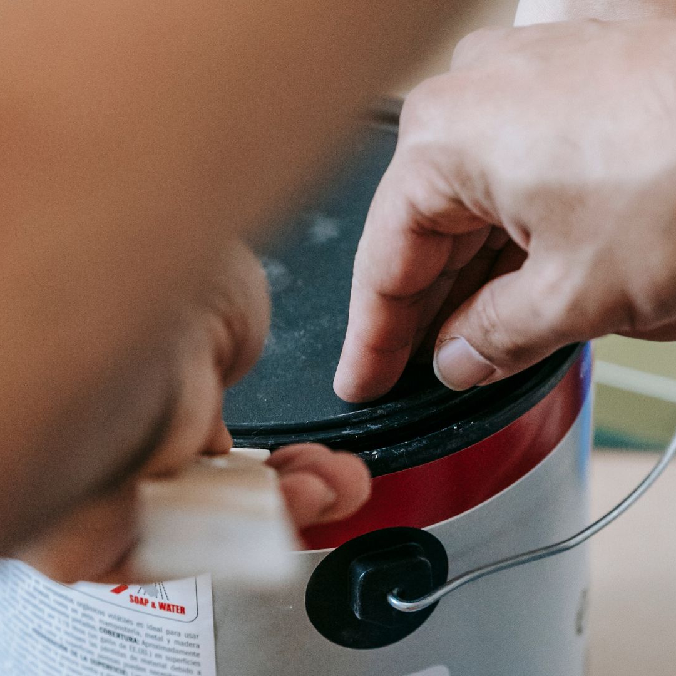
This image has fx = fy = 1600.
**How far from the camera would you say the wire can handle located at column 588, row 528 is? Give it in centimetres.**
61.6

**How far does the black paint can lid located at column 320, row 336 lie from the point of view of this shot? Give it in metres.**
0.581

